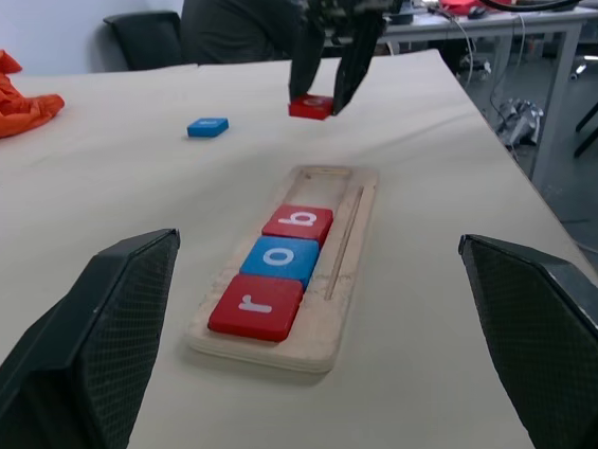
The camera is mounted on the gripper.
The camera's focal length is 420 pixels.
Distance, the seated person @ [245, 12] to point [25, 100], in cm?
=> 66.5 centimetres.
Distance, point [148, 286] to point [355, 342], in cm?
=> 10.2 centimetres.
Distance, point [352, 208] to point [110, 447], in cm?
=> 19.2 centimetres.
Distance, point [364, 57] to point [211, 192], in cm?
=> 14.5 centimetres.
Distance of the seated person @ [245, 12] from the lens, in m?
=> 0.974 metres.
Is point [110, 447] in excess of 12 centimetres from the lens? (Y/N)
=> N.
